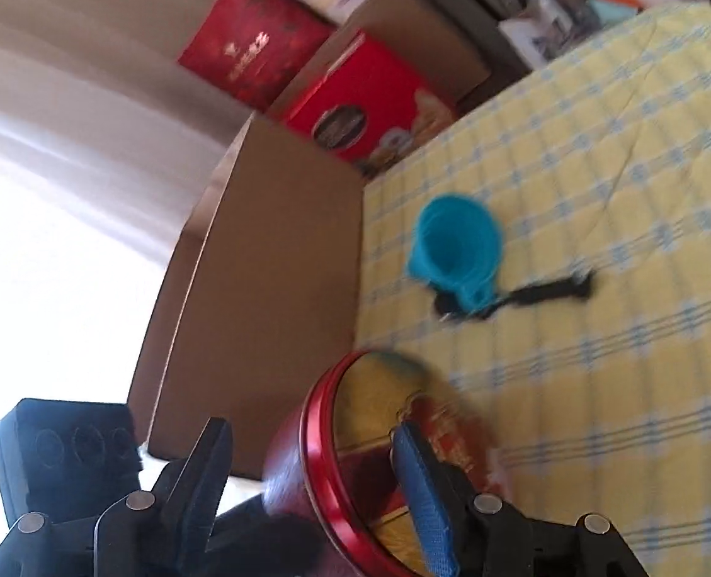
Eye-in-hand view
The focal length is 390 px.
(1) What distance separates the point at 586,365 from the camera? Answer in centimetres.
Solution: Looks like 17 cm.
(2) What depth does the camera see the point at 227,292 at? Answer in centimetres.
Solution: The depth is 26 cm.
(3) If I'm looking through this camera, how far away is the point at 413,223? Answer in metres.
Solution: Looks like 0.33 m.
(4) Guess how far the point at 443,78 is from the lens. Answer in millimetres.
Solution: Somewhere near 639 mm.
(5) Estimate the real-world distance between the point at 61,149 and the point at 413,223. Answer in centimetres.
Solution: ~52 cm
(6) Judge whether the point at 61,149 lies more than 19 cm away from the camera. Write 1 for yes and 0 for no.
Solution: 1
